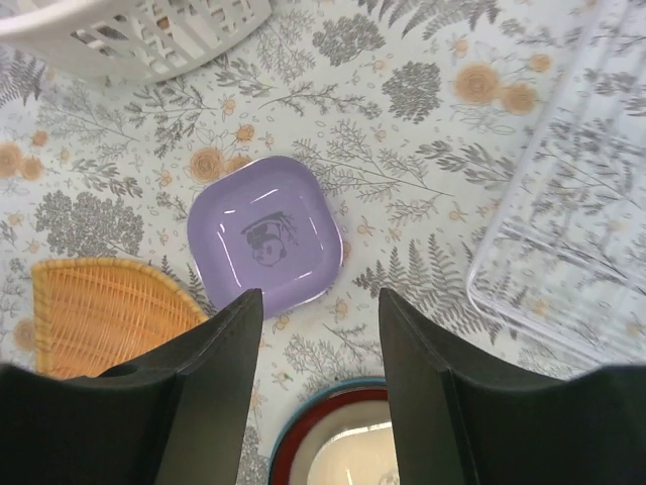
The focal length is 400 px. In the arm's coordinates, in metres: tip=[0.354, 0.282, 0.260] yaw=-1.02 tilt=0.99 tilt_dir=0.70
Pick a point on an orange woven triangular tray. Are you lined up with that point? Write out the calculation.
Orange woven triangular tray: pixel (102, 308)
Going straight down, the gripper lands at: (378, 291)
Offset right in the picture ≈ -0.307 m
Offset up in the picture ≈ -0.022 m
Picture right, in the arm's axes = (cos(yaw), sin(yaw)) = (cos(-1.02), sin(-1.02)) = (0.523, -0.852)
Picture up, in the arm's axes = (-sin(yaw), cos(yaw)) = (0.852, 0.523)
Move = offset right · picture right + offset up · picture up = -0.307 · (0.523, -0.852) + (-0.022) · (0.852, 0.523) = (-0.179, 0.250) m
Goal = tip + move = (0.354, 0.282) + (-0.179, 0.250) = (0.175, 0.532) m
Length of the move = √((-0.179)² + 0.250²) = 0.307 m
Lined up (within 0.02 m)? 0.307 ≥ 0.02, so no
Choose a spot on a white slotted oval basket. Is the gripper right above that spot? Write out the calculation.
White slotted oval basket: pixel (152, 29)
Going straight down, the gripper lands at: (378, 291)
Offset right in the picture ≈ -0.188 m
Offset up in the picture ≈ 0.231 m
Picture right, in the arm's axes = (cos(yaw), sin(yaw)) = (cos(-1.02), sin(-1.02)) = (0.523, -0.852)
Picture up, in the arm's axes = (-sin(yaw), cos(yaw)) = (0.852, 0.523)
Move = offset right · picture right + offset up · picture up = -0.188 · (0.523, -0.852) + 0.231 · (0.852, 0.523) = (0.098, 0.281) m
Goal = tip + move = (0.354, 0.282) + (0.098, 0.281) = (0.452, 0.563) m
Length of the move = √(0.098² + 0.281²) = 0.298 m
Lined up (within 0.02 m)? 0.298 ≥ 0.02, so no
